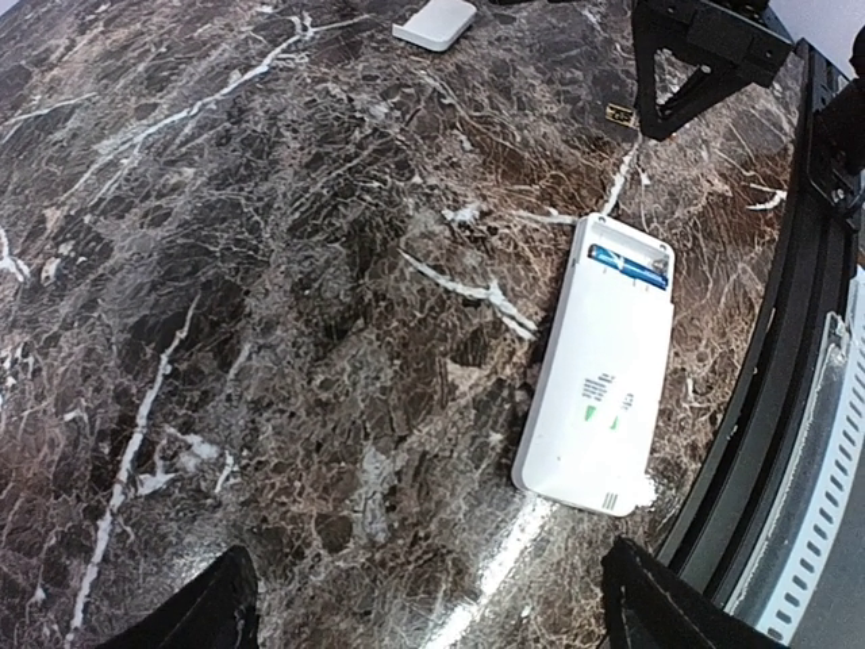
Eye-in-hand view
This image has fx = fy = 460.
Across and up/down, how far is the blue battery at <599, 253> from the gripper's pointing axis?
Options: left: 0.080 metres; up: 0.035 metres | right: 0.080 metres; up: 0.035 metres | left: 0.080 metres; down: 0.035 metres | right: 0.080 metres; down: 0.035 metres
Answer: right: 0.080 metres; up: 0.035 metres
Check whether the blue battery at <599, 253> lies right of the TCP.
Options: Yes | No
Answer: Yes
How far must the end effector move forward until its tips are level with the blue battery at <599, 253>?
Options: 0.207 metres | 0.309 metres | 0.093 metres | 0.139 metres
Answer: 0.139 metres
